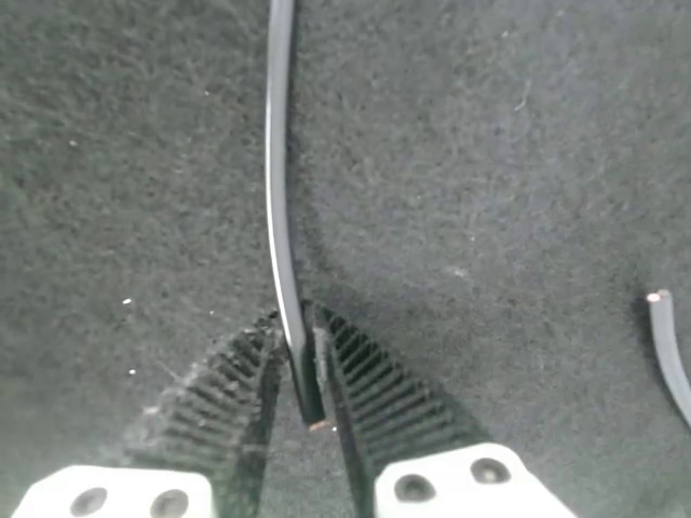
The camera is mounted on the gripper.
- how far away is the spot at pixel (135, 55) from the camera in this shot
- 9.5 centimetres.
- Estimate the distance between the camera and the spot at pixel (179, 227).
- 10.9 centimetres.
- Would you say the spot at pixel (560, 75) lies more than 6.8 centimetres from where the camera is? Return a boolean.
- True
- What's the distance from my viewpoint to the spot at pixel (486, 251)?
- 11.3 centimetres.
